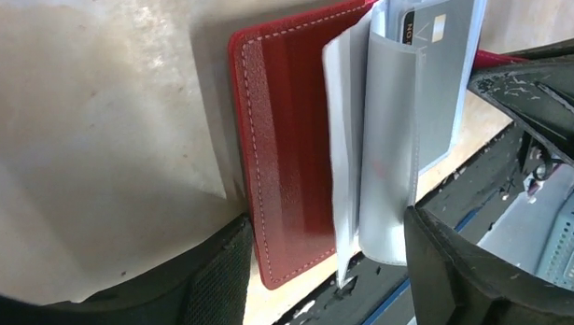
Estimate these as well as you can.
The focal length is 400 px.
Q1. Of point (517,159) and point (491,89), which has the smaller depth?
Options: point (517,159) | point (491,89)
A1. point (491,89)

Q2. Which one is closer to the lens, point (29,120) or point (176,192), in this image?
Options: point (176,192) | point (29,120)
A2. point (29,120)

Q3. Need the closer of point (5,63) and point (217,173) to the camera.
Options: point (5,63) | point (217,173)
A3. point (5,63)

Q4. What's the depth to point (59,17)?
Options: 91 mm | 60 mm
A4. 91 mm

